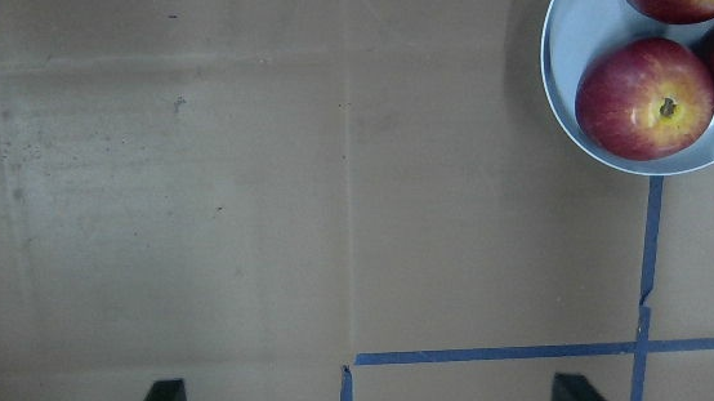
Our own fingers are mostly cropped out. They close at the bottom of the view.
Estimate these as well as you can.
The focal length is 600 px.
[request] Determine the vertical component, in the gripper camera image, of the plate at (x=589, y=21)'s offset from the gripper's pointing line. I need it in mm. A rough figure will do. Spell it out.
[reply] One hundred thirty-nine millimetres up.
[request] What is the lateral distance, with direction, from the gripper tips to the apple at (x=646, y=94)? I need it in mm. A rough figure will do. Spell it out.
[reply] One hundred eighty-five millimetres right.
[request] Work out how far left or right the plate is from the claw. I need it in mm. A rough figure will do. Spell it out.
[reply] One hundred seventy-four millimetres right.
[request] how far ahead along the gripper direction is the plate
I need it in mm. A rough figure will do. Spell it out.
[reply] Two hundred seventy-six millimetres.
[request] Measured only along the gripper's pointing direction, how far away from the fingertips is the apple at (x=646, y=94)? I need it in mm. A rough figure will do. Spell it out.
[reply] Two hundred seventeen millimetres.
